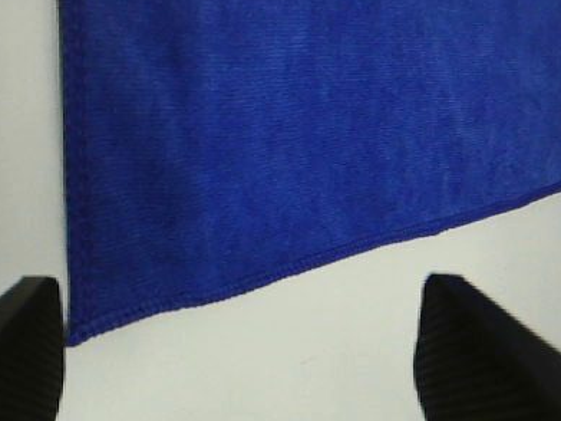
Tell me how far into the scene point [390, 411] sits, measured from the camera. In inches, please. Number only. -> 10.9
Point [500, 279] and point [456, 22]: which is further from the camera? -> point [500, 279]
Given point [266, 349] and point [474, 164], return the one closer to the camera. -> point [266, 349]
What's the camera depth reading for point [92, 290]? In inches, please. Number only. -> 6.6
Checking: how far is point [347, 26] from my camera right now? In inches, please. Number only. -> 8.7
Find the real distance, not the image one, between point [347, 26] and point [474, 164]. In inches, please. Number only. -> 3.9
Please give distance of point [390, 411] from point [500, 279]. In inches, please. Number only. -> 3.5
